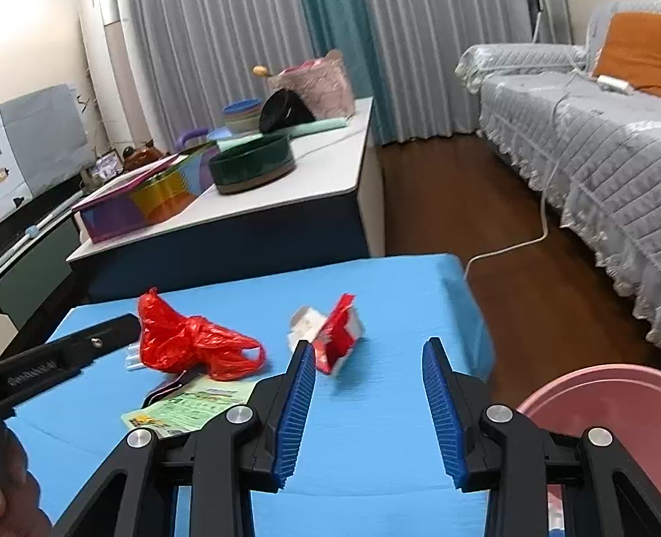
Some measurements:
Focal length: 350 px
How much farther away does the surface at 156,238 sit than the surface at 271,437? Roughly is fine. 0.41 metres.
How much farther away does the surface at 349,27 sit than the surface at 657,321? Roughly is fine. 1.28 metres.
How much farther away does the surface at 140,17 sit than the surface at 479,482? Roughly is fine. 1.58 metres.
How far away does the surface at 503,68 sit from the point where this was shot? Roughly is fine. 1.29 metres.
what's the real distance the surface at 503,68 to the surface at 479,482
Roughly is fine. 1.76 metres.
